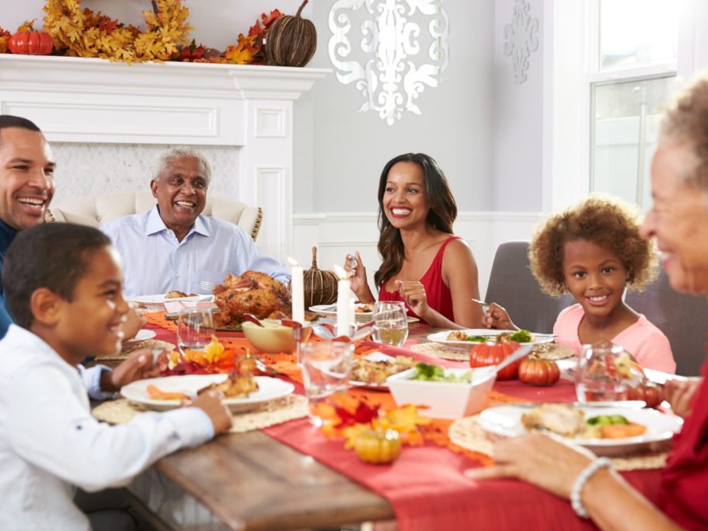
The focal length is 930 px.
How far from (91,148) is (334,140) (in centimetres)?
154

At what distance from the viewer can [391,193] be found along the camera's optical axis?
351cm

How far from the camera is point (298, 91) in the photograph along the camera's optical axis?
5547mm

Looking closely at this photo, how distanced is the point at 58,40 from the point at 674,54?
11.1 feet

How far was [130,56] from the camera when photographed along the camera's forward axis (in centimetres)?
503

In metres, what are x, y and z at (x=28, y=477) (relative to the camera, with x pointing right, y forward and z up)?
(-0.51, 1.46, -0.34)

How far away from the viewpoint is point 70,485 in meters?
1.66

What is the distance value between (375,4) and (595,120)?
5.22 feet

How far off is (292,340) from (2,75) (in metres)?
3.43

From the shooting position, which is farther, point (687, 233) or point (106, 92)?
point (106, 92)

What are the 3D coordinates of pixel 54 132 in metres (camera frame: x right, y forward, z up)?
(-1.64, 5.08, 0.73)

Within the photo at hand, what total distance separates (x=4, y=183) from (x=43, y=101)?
9.88 ft

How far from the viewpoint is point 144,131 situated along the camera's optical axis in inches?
208

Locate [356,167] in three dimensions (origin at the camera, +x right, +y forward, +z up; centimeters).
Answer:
(2, 605, 64)

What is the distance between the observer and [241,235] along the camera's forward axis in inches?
171

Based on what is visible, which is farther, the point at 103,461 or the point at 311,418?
the point at 311,418

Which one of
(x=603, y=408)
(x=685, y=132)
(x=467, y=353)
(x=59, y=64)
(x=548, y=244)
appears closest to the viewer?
(x=685, y=132)

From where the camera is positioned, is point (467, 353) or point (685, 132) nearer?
point (685, 132)

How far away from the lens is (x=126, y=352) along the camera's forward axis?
2305 millimetres

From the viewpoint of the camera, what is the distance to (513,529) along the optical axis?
120 centimetres

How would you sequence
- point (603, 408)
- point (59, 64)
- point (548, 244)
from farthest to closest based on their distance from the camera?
point (59, 64), point (548, 244), point (603, 408)

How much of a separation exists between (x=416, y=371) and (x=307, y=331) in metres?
0.53

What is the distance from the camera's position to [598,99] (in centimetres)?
575
